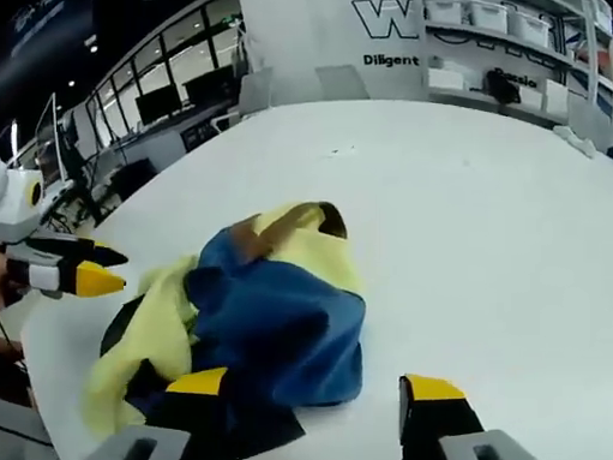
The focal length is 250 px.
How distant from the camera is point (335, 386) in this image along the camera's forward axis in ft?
0.390

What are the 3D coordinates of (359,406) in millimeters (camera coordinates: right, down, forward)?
(32, 105, 122)

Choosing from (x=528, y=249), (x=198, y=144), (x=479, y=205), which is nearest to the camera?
(x=528, y=249)

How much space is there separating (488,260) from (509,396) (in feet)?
0.423

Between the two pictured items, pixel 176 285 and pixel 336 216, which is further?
pixel 336 216

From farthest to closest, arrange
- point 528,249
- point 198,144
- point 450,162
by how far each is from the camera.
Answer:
point 198,144 > point 450,162 > point 528,249

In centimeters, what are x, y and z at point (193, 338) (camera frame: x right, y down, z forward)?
(-6.3, 5.8, 12.1)

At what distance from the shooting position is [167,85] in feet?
7.285

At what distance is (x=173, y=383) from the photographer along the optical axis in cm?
7.9

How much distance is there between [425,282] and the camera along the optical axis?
7.37 inches

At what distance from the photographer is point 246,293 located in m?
0.126

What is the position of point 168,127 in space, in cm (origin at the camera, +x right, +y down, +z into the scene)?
(-116.5, -90.4, 181.0)

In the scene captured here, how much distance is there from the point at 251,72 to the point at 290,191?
2305 mm

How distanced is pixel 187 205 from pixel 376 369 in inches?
14.42

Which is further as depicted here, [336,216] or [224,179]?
[224,179]

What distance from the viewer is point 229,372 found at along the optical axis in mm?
97

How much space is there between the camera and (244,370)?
0.392ft

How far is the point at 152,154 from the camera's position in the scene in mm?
1986

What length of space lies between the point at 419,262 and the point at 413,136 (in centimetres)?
36.8

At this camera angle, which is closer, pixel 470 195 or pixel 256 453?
pixel 256 453

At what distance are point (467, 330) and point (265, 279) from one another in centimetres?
14.6

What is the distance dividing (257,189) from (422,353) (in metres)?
0.312

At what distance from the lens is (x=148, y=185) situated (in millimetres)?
556
